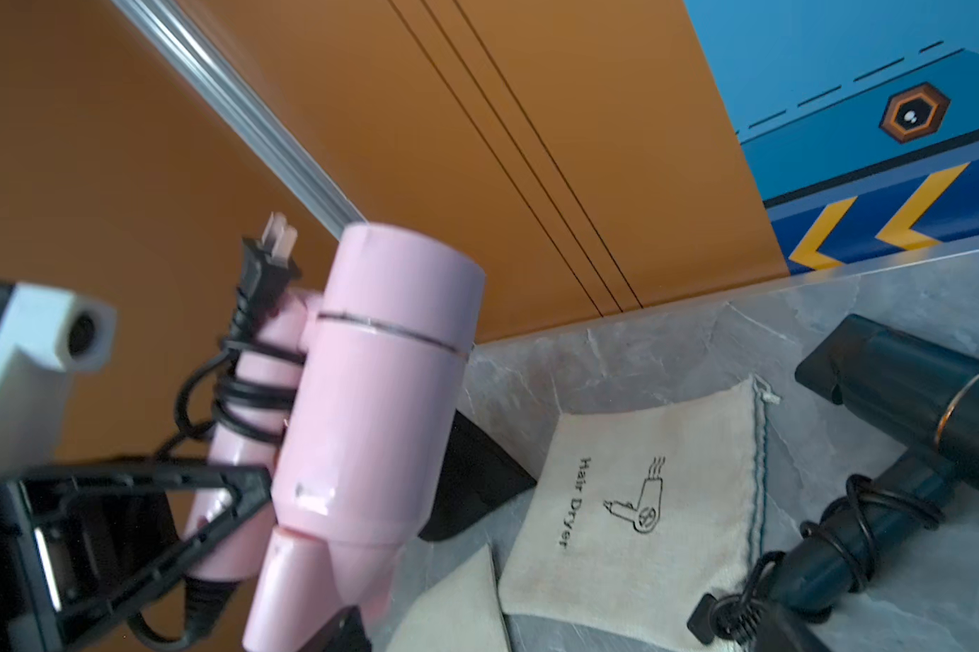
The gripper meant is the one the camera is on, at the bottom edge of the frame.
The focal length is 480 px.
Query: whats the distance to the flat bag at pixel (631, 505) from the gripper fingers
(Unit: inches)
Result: 14.1 inches.
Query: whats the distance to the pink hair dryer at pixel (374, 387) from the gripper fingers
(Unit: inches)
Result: 4.8 inches.
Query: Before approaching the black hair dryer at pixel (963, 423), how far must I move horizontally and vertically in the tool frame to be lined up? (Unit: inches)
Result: Right by 8.8 inches, down by 2.4 inches.
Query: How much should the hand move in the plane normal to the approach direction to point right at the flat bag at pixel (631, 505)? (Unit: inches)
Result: Right by 2.4 inches, down by 8.7 inches.
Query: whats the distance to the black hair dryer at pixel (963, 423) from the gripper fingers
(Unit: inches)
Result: 11.1 inches.
